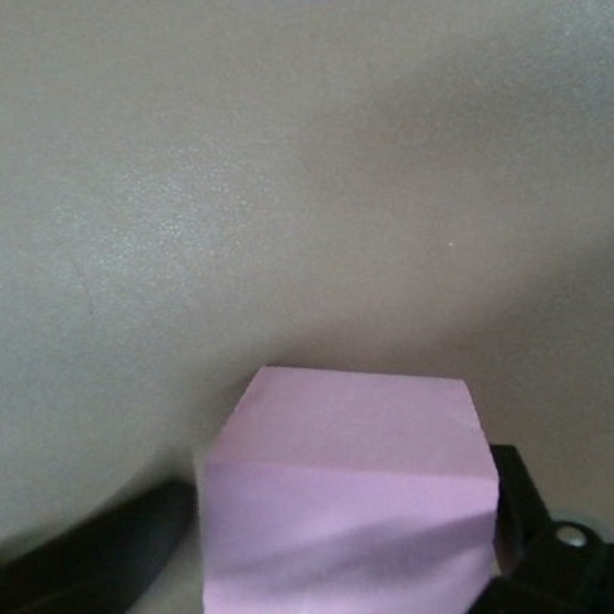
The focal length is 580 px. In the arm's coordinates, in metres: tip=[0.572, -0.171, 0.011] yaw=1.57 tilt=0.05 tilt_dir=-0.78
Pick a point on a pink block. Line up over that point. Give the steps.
Pink block: at (343, 494)
Going straight down, the gripper lands at: (341, 480)
Error right in the image ≈ 0.005 m
Error up in the image ≈ 0.019 m, ignoring height (the point only appears below the landing spot because of the viewpoint)
Image right, in the arm's axes = (cos(yaw), sin(yaw)) = (cos(1.57), sin(1.57)) = (0.001, 1.000)
Image up, in the arm's axes = (-sin(yaw), cos(yaw)) = (-1.000, 0.001)
Move = error right × image right + error up × image up = 0.005 × (0.001, 1.000) + 0.019 × (-1.000, 0.001) = (-0.019, 0.005) m
New position = tip + move = (0.572, -0.171) + (-0.019, 0.005) = (0.553, -0.166) m
Distance to move = √((-0.019)² + 0.005²) = 0.01965 m
Lined up to begin with (within 0.02 m)? 0.01965 < 0.02, so yes
